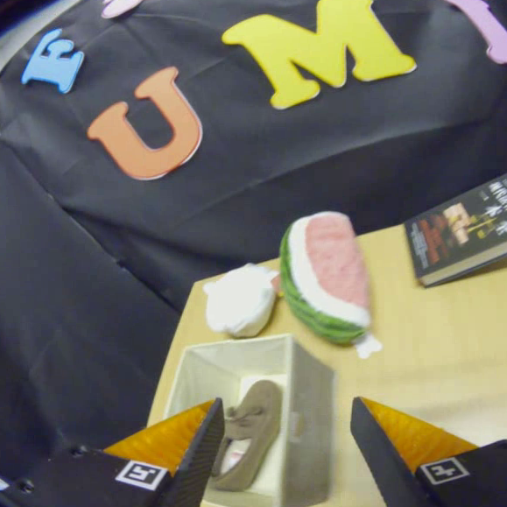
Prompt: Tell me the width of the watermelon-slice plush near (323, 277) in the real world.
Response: 5.7 in.

